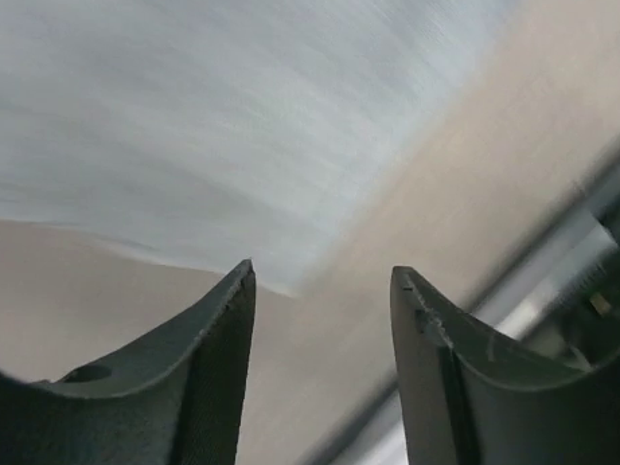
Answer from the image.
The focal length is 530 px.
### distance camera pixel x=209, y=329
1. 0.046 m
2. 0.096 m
2

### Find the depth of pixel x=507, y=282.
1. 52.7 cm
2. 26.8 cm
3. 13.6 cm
2

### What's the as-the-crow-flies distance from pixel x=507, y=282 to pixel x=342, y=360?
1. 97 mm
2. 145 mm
1

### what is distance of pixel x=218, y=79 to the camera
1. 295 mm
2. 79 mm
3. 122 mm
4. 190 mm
4

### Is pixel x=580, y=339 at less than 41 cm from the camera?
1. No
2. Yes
2

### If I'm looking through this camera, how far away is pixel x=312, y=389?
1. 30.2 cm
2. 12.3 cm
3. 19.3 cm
1

